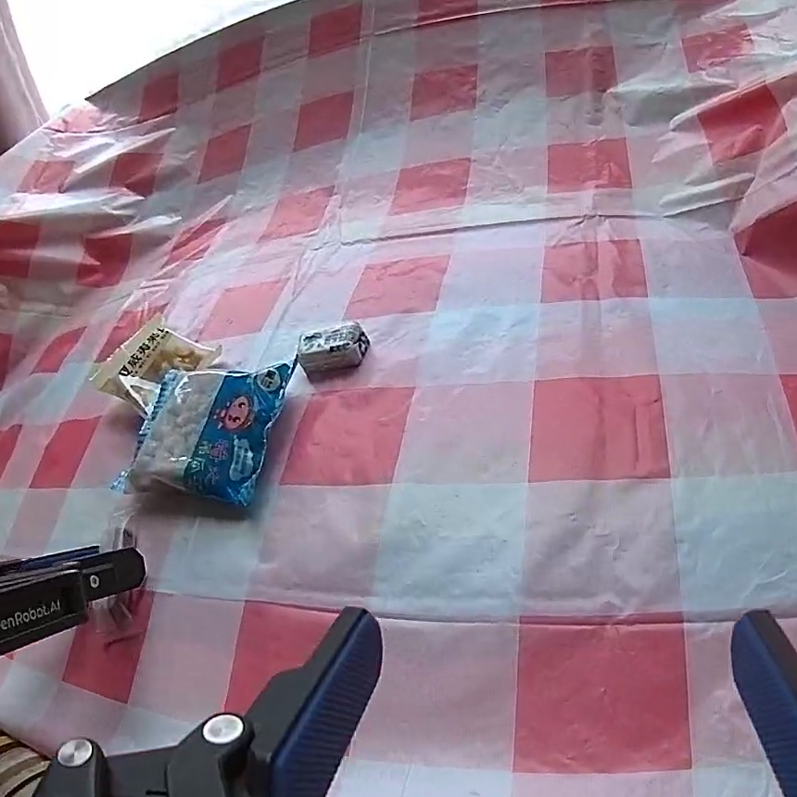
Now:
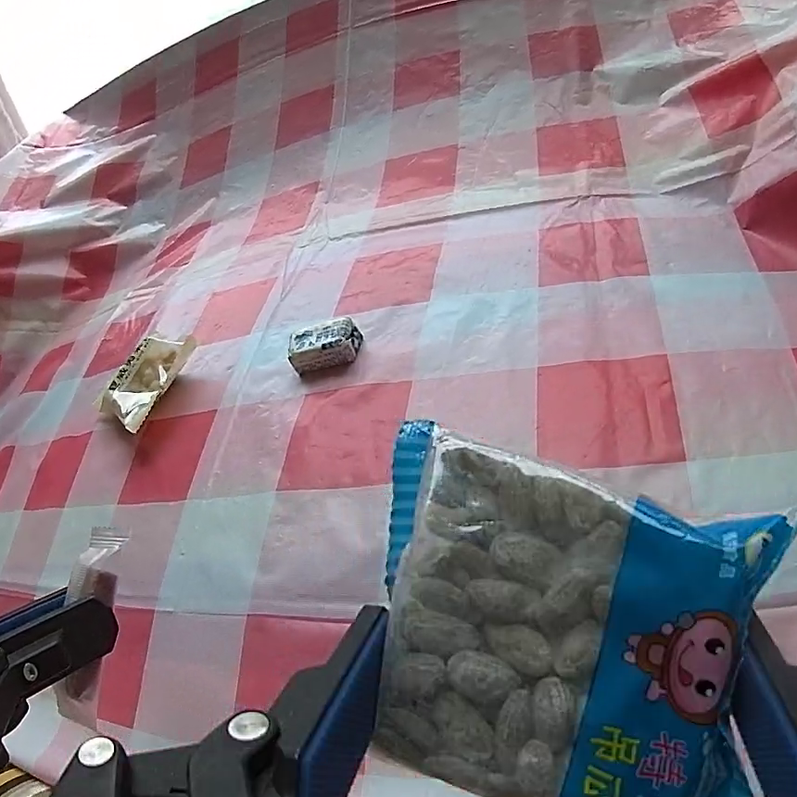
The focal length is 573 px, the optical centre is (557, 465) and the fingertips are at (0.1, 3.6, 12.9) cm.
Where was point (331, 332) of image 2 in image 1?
[339, 335]
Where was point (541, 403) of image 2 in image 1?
[535, 416]
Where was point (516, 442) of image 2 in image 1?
[509, 451]
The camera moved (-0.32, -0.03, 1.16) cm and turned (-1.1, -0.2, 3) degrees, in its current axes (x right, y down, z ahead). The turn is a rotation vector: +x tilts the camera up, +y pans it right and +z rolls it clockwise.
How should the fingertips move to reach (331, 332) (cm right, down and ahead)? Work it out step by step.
Match in image 1: (339, 335)
Lens distortion: too large to triangulate
Depth by eye ~ 25.5 cm
Right of the camera ~ -10.9 cm
Down from the camera ~ -6.4 cm
From the fingertips = (right, down, depth) - fingertips = (-10.9, -6.4, 25.5) - (0.1, 3.6, 12.9) = (-11.0, -10.0, 12.6) cm
Between the fingers? no
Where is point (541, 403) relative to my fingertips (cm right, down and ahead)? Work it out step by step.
Match in image 1: (535, 416)
Lens distortion: small
Without the rotation = (535, 416) rotated by (1.1, 0.2, -3) degrees = (534, 406)
Shift in x = 534 - 541 = -7 px, too small to triangulate
Depth by eye ~ 23.3 cm
Right of the camera = (x - centre x) * depth / focal length = (541 - 557) * 23.3 / 573 = -0.7 cm
Down from the camera = (y - centre y) * depth / focal length = (403 - 465) * 23.3 / 573 = -2.5 cm
From the fingertips = (right, down, depth) - fingertips = (-0.7, -2.5, 23.3) - (0.1, 3.6, 12.9) = (-0.8, -6.1, 10.4) cm
Between the fingers? no
